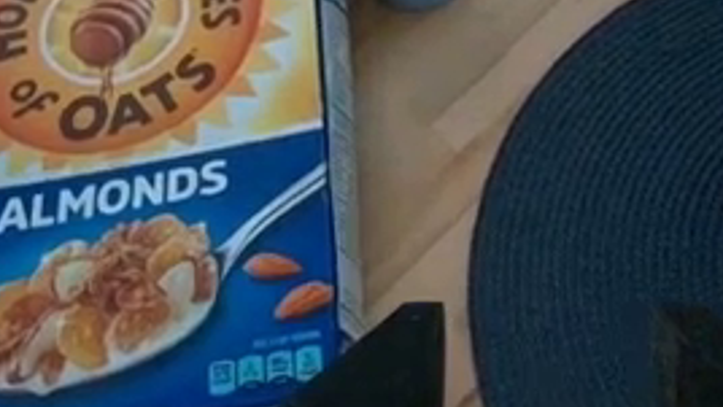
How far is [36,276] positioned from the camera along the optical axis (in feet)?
1.252

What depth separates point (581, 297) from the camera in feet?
1.225

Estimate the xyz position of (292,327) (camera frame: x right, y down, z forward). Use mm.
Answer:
(-25, 48, 345)

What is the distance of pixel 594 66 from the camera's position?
42.8 cm

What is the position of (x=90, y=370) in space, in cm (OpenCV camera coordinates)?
(-10.4, 6.5, 35.7)

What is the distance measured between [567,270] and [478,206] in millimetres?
54

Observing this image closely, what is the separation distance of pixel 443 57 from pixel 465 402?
7.23 inches

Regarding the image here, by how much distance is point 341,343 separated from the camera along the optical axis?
34.2 cm

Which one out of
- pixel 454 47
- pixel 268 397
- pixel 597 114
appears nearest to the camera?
pixel 268 397

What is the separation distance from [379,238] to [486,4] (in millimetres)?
147

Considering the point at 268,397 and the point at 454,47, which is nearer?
the point at 268,397

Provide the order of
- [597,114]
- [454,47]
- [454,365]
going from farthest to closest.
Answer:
[454,47] → [597,114] → [454,365]

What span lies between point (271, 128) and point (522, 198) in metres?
0.118

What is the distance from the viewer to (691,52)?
41.8 cm

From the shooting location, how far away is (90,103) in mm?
417

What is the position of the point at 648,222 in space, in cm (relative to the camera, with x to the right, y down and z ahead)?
(13.0, 0.9, 38.2)

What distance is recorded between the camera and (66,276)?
0.379m

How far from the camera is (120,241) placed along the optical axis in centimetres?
38.1

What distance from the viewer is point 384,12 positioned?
0.481 meters

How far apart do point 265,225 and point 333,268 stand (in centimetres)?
3.6

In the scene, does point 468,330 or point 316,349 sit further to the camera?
point 468,330
